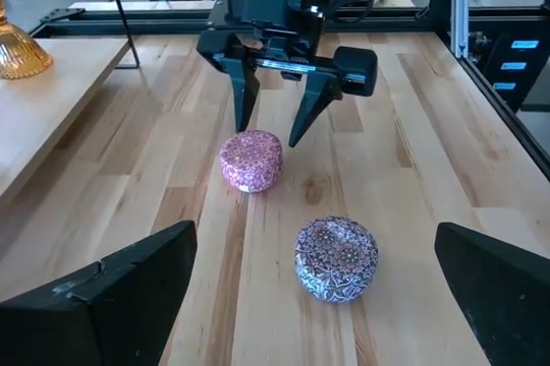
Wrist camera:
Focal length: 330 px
the lilac patterned round holder located at column 336, row 250 aperture needed	5.9 centimeters
point-to-point distance the lilac patterned round holder located at column 336, row 250–the amber bottle-shaped holder located at column 18, row 57	46.7 centimeters
nearest pick (the amber bottle-shaped holder located at column 18, row 57, the lilac patterned round holder located at column 336, row 250)	The lilac patterned round holder
